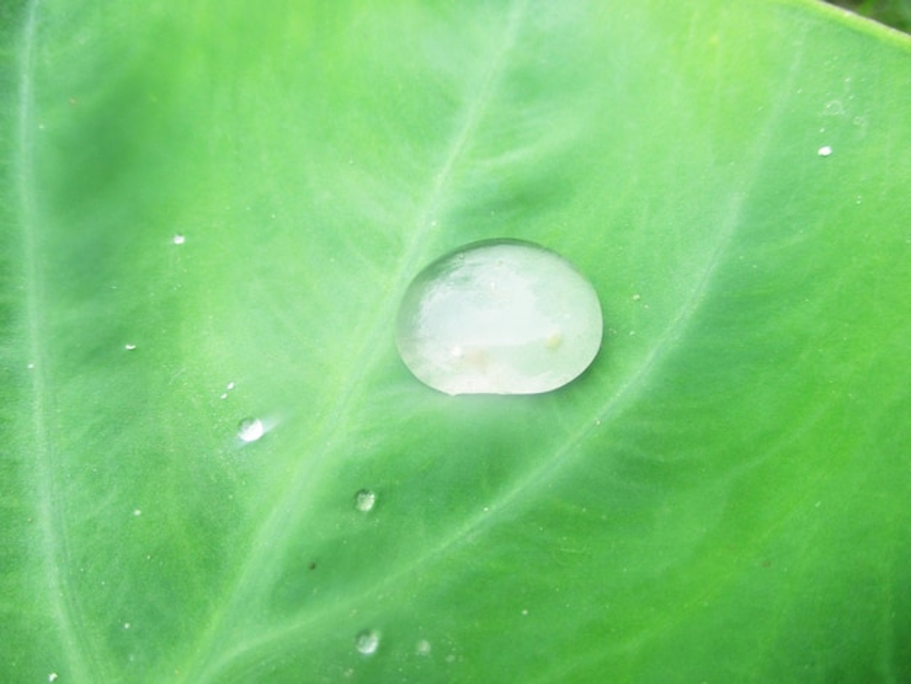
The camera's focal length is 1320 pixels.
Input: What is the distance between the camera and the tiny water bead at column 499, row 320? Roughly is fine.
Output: Looks like 3 in.
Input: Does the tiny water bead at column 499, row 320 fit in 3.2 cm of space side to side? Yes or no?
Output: Yes
